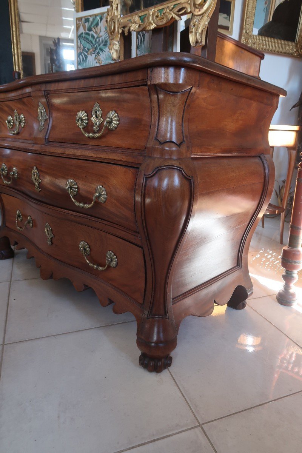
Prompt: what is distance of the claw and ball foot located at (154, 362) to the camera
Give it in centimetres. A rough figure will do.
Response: Close to 129 cm.

